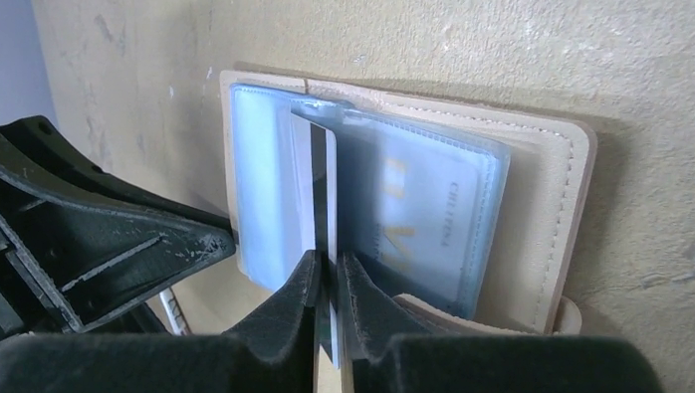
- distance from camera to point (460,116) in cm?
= 11.5
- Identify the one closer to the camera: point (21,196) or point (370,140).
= point (370,140)
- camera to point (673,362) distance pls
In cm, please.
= 9.2
